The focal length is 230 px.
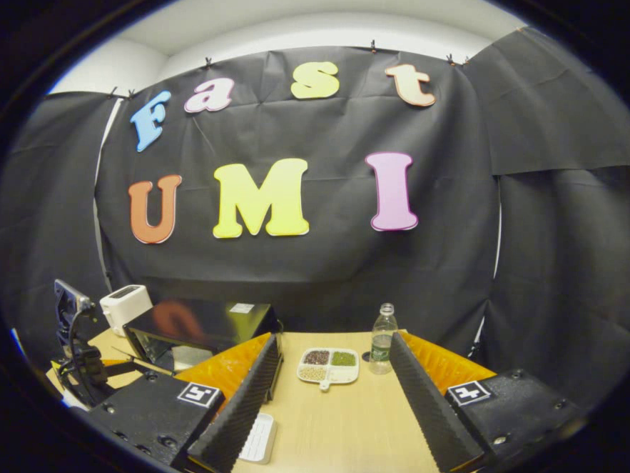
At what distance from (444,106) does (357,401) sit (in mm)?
1060

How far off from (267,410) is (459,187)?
0.895m

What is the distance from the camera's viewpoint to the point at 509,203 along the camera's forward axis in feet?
1.805

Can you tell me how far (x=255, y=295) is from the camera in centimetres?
73.7

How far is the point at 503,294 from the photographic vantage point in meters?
0.574

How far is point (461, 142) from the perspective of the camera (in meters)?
0.626

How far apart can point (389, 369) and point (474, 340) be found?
0.520m

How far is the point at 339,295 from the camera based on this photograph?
0.710 metres

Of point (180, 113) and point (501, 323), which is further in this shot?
point (180, 113)

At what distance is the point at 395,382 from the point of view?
0.414 m

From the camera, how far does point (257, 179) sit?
725 mm

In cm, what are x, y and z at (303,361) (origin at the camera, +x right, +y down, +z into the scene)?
(-3.6, 37.0, 52.3)

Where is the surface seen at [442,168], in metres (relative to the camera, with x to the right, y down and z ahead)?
(0.419, -0.261, 0.650)

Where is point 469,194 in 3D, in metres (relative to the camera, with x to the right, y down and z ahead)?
(0.513, -0.167, 0.636)

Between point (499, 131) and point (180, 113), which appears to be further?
point (180, 113)

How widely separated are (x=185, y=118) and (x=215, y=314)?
0.851 m

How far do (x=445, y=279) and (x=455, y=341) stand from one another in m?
0.323

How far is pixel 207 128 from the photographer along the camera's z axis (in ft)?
2.375

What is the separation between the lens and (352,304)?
2.324 ft

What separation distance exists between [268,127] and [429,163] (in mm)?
561

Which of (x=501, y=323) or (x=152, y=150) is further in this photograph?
(x=152, y=150)
